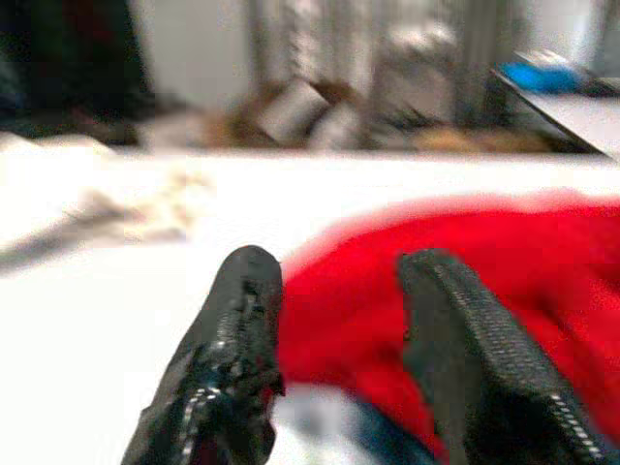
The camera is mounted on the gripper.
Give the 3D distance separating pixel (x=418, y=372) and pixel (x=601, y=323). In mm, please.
159 mm

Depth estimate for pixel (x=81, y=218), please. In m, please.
0.518 m

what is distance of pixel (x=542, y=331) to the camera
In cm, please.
20.4 cm

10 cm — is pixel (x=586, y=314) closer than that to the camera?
No

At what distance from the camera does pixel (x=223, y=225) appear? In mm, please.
514 mm

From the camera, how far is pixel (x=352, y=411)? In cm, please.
25.0 cm

